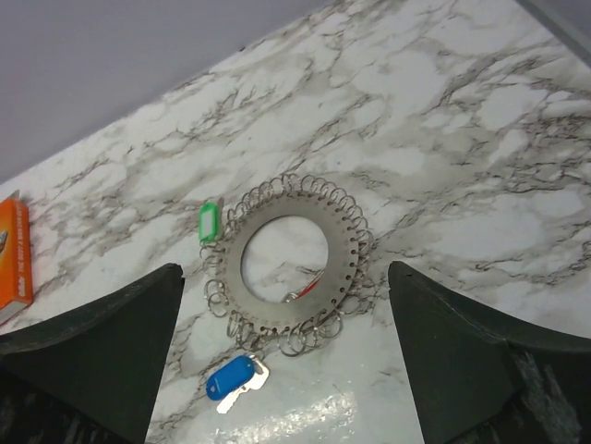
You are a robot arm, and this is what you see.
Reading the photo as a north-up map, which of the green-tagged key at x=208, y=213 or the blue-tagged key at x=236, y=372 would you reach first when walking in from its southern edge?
the blue-tagged key
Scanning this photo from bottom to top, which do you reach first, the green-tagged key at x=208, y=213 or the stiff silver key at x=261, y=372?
the stiff silver key
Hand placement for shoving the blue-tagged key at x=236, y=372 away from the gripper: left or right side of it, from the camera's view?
right
